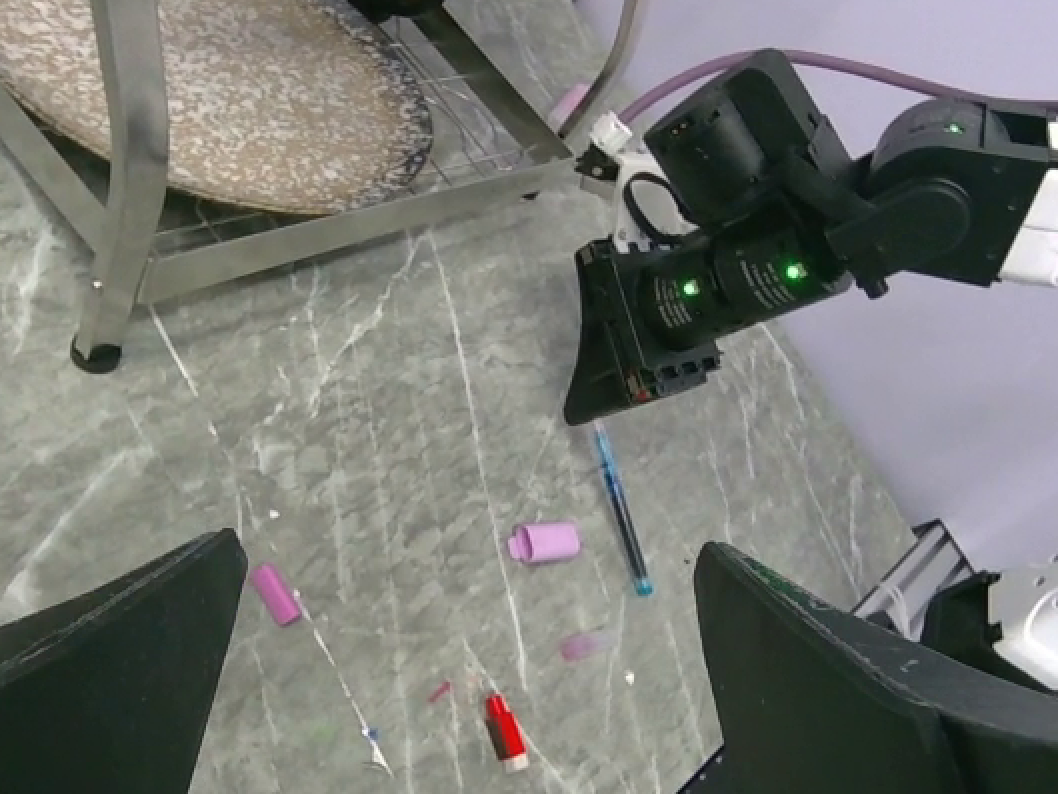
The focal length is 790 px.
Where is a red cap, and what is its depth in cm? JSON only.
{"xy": [503, 729], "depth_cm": 42.3}
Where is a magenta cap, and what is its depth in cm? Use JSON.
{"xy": [277, 597], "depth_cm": 39.2}
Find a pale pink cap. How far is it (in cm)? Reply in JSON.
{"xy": [547, 545], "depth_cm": 48.5}
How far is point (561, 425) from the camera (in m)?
0.56
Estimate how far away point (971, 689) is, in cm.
7.9
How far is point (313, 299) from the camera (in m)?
0.49
